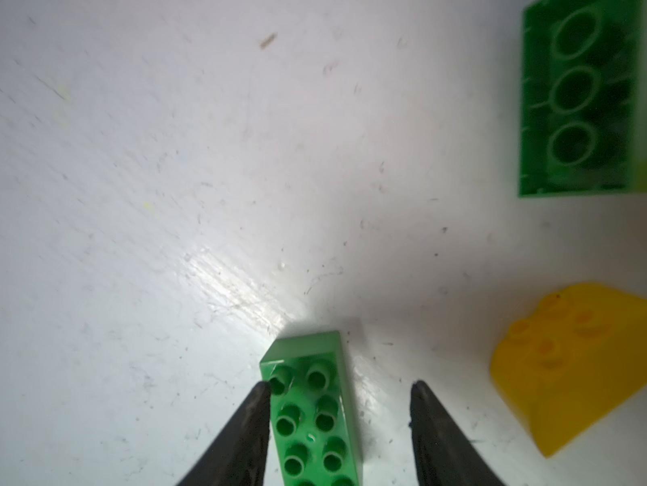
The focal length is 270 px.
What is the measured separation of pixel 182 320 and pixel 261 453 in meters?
0.072

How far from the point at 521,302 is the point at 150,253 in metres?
0.168

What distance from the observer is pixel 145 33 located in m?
0.122

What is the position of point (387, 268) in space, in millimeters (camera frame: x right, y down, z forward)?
(28, 10, 118)

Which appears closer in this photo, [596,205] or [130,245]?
[596,205]

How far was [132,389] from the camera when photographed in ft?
0.471

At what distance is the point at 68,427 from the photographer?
15.2cm

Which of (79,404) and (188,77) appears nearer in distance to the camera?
(188,77)

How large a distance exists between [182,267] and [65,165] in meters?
0.070

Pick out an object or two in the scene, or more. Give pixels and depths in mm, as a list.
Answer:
- white table (122, 211): 133 mm

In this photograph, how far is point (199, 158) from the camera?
12.4cm

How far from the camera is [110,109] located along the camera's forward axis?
128mm

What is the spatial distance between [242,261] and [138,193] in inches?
2.21

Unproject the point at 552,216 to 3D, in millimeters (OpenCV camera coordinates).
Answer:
(94, -10, 106)

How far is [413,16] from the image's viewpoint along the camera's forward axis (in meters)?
0.105

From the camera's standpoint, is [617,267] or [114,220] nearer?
[617,267]

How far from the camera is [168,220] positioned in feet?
0.426

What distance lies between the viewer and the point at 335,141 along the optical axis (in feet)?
0.376
